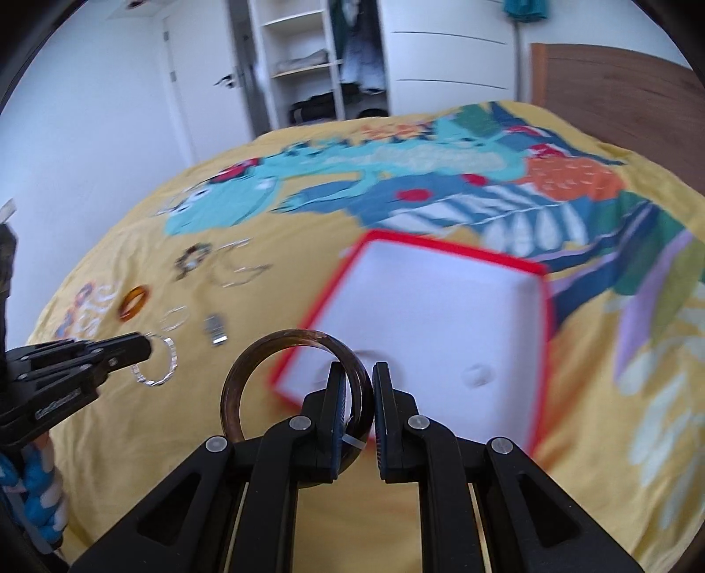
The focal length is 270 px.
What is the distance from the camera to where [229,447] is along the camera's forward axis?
0.210 ft

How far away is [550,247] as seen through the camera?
0.297 meters

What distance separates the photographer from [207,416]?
0.209m

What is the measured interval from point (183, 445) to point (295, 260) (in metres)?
0.258

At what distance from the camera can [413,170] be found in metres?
0.510

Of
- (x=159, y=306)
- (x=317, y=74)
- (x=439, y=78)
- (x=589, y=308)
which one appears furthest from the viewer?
(x=317, y=74)

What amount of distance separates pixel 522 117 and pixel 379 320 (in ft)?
2.805

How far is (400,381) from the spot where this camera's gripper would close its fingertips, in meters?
0.102

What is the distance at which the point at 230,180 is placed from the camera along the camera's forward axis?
25.78 inches

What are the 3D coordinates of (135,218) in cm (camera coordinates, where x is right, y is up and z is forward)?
(-75.7, 27.7, 65.6)

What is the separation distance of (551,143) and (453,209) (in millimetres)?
455

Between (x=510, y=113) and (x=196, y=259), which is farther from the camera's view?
(x=510, y=113)

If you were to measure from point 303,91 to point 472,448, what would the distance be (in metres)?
2.055

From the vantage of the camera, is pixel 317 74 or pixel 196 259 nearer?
pixel 196 259

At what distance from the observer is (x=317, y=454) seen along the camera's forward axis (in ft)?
0.224

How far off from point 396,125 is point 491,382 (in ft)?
3.120

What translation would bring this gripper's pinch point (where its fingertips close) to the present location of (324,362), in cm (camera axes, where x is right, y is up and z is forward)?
(-3.2, -2.0, 11.3)

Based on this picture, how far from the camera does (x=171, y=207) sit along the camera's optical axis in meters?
0.617

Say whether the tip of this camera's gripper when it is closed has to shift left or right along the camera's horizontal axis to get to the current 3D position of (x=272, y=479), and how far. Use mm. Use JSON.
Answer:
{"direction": "left", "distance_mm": 22}

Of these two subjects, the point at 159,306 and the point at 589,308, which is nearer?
the point at 589,308

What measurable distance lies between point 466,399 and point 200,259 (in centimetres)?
42.0

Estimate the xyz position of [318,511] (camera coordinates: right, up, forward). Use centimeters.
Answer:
(-2.8, -14.9, 15.0)

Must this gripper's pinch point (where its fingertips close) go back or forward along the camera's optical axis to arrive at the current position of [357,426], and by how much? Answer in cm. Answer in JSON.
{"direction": "back", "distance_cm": 3.1}

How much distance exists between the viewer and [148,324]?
304 mm

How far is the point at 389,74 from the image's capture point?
1.043 metres

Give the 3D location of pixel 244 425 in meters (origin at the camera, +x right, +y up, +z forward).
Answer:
(-0.099, -0.108, 0.202)

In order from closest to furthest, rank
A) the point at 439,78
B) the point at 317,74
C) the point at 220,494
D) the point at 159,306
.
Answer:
the point at 220,494 → the point at 159,306 → the point at 439,78 → the point at 317,74
